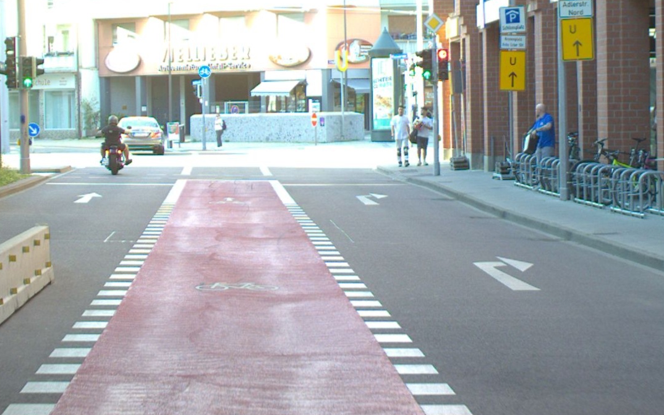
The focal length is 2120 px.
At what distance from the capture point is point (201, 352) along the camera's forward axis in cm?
1437

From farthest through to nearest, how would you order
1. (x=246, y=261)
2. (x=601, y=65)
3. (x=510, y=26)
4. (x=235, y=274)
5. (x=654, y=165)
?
(x=510, y=26)
(x=601, y=65)
(x=654, y=165)
(x=246, y=261)
(x=235, y=274)

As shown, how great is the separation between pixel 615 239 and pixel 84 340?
1284 centimetres

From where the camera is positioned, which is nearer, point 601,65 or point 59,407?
point 59,407

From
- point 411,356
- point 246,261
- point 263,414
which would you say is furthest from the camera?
point 246,261

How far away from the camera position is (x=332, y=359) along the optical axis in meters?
14.0

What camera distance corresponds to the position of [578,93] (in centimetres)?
4432

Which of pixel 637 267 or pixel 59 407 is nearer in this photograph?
pixel 59 407

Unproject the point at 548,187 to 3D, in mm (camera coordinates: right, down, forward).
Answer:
(4078, -365, 39882)

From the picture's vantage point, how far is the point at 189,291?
19.4 meters

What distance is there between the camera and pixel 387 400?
1196 cm

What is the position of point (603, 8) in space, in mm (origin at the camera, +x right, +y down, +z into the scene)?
(4742, -3456, 37076)

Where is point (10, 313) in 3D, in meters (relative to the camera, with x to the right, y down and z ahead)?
(-2.28, 0.75, 15.05)

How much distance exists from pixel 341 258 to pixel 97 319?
24.1ft

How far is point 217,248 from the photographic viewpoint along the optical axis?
25.0 m

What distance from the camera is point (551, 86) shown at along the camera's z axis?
48.2 m

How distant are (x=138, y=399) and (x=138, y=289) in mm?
7516

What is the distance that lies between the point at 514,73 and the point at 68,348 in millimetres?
40019

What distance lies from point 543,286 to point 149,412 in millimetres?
9001

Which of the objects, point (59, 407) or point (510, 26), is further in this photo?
point (510, 26)

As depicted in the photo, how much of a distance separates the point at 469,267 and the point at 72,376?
9.79 metres

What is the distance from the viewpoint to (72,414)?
37.3 feet

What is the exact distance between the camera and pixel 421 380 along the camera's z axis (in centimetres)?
1294
